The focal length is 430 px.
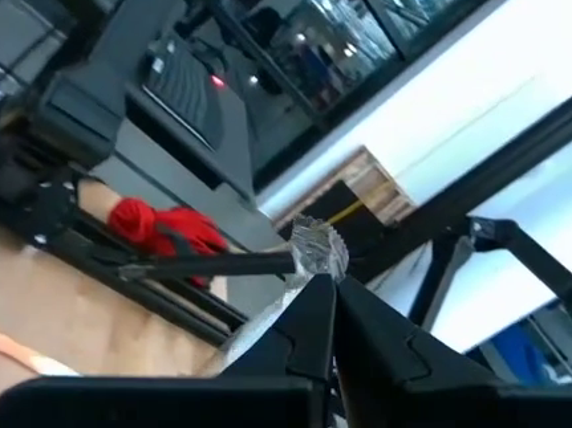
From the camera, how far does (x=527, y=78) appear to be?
3109 mm

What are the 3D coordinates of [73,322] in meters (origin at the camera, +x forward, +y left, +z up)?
(0.432, 0.215, -0.110)

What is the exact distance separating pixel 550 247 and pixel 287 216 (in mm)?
1998

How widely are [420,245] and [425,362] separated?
1.593 ft

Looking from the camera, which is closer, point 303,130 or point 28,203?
point 28,203

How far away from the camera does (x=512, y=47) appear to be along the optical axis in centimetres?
305.3

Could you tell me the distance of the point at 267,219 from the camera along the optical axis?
12.428ft

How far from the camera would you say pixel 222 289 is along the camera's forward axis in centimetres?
67.4

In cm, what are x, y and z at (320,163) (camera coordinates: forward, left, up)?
(357.7, -28.7, 41.8)

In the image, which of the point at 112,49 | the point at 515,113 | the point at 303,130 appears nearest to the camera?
the point at 112,49

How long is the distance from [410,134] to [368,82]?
1.820 feet

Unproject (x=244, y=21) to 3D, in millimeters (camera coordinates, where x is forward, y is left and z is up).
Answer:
(3380, 323, 1512)

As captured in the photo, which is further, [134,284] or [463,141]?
[463,141]

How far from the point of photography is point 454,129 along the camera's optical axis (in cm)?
331.9

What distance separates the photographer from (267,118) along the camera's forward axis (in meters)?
3.645

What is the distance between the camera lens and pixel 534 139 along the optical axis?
46.8 centimetres

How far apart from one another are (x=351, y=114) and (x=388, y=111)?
1.094ft

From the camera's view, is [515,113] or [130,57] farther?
[515,113]

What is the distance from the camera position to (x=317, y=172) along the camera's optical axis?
3604 mm

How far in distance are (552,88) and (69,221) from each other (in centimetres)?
355.1

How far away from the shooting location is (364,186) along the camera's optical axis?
3584mm

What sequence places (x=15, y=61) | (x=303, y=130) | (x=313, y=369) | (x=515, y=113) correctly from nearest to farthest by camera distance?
1. (x=313, y=369)
2. (x=15, y=61)
3. (x=515, y=113)
4. (x=303, y=130)

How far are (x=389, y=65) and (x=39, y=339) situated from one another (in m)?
3.489
